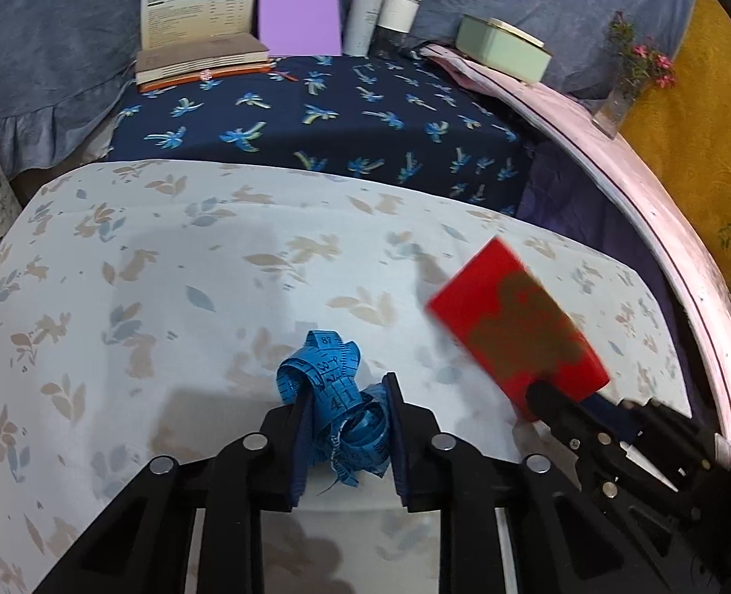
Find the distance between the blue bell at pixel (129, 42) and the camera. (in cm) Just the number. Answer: not in view
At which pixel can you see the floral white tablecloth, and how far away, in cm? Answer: (168, 285), 13.9 cm
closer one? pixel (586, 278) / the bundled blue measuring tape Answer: bundled blue measuring tape
